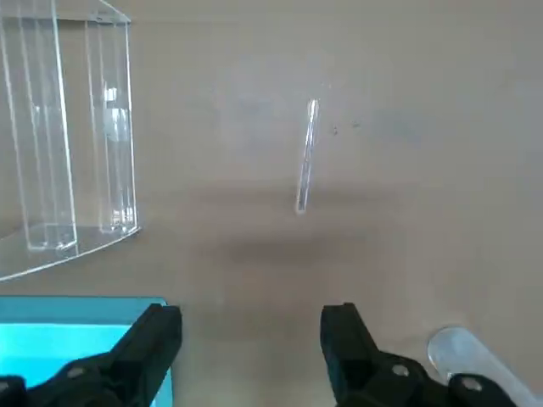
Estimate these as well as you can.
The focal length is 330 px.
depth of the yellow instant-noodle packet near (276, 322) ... not found
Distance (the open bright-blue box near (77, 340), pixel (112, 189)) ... 28cm
